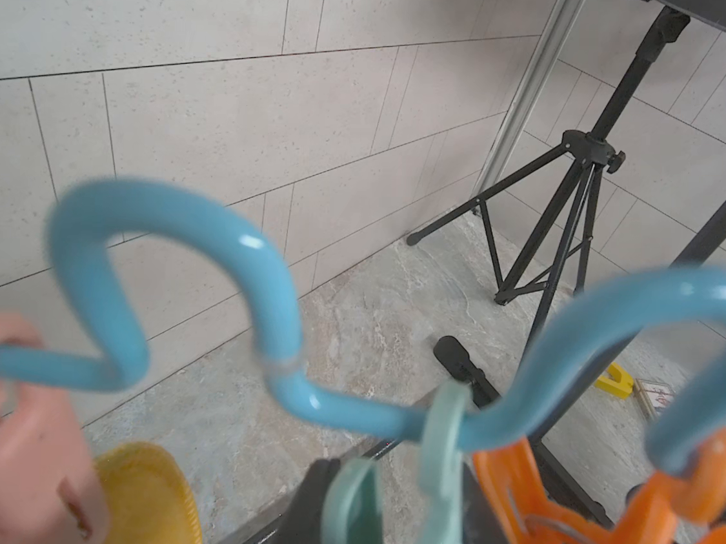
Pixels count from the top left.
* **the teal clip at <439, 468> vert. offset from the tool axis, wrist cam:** 0.018 m up.
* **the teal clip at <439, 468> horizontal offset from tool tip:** 0.008 m to the right.
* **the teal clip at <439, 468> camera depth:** 0.077 m.
